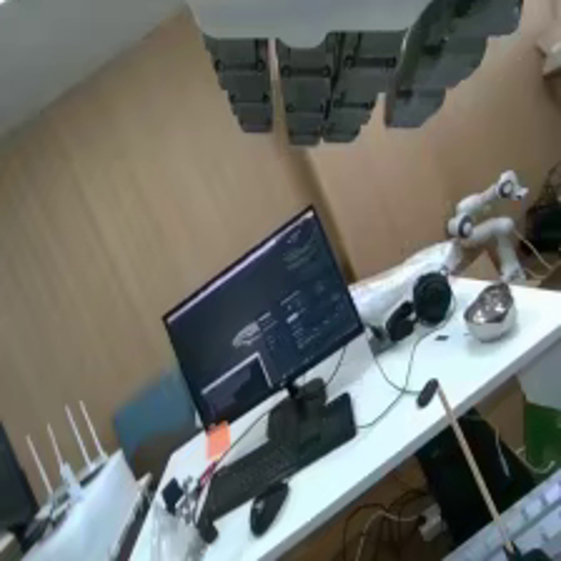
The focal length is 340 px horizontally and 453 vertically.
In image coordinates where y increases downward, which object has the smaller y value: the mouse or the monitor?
The monitor.
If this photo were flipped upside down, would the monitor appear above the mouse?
No.
